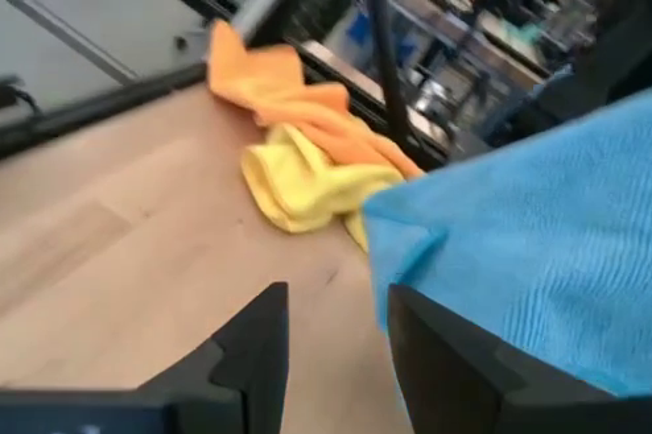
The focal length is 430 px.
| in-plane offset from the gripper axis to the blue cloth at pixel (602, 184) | 99 millimetres to the right, 21 millimetres up |
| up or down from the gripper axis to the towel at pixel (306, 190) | down |
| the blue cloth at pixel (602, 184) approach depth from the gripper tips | 49 millimetres |
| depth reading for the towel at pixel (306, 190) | 377 millimetres |
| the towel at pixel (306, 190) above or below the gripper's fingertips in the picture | above |
